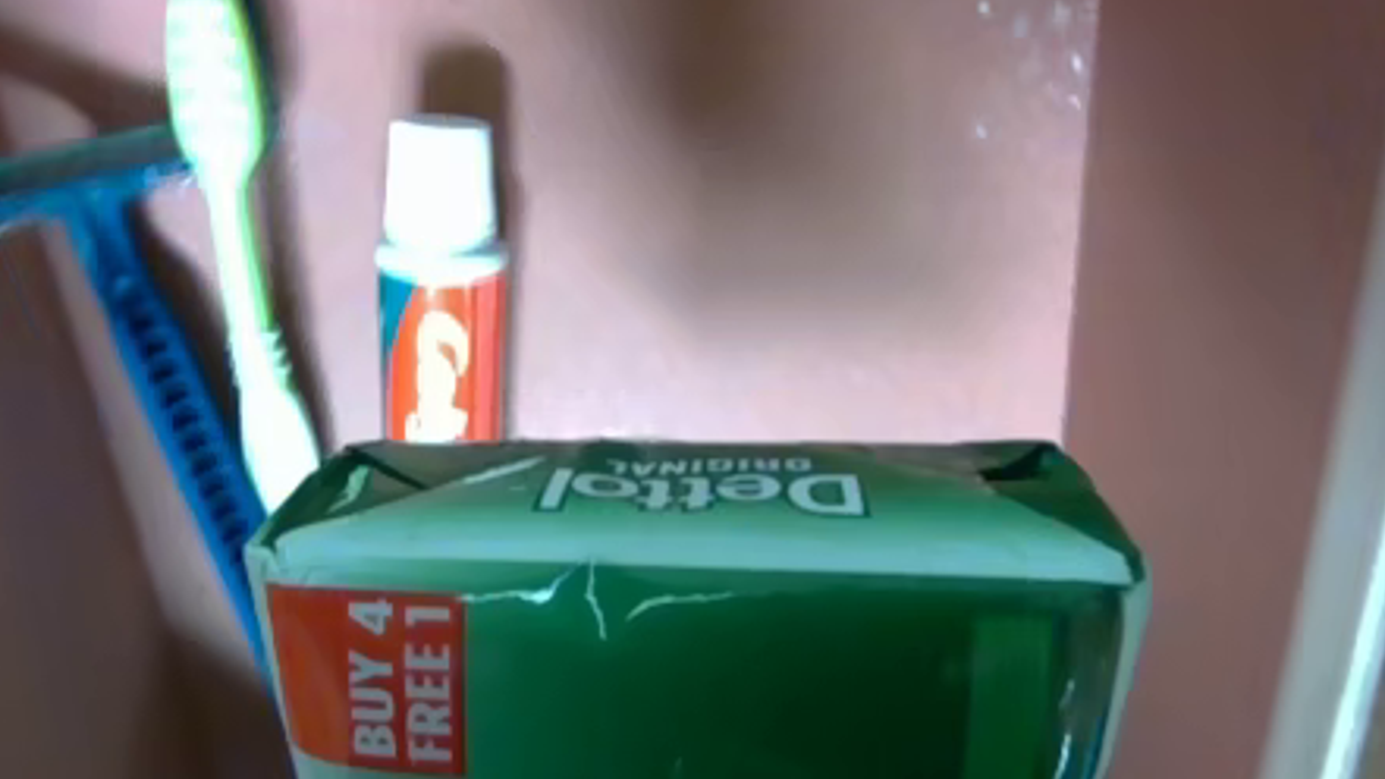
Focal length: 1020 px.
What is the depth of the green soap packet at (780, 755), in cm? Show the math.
Real size ≈ 5.0 cm
Endpoints: (296, 755), (1107, 755)
Size in the image = 1107 - 296 = 811 px
Distance = focal length · real size / size in the image = 1020 · 5.0 / 811 = 6.3 cm
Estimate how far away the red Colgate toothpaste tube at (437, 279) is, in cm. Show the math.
Real size ≈ 2.0 cm
Endpoints: (381, 279), (504, 279)
Size in the image = 504 - 381 = 123 px
Distance = focal length · real size / size in the image = 1020 · 2.0 / 123 = 16.6 cm
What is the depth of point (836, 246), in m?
0.183
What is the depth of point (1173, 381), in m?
0.158
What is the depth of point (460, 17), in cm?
16.8
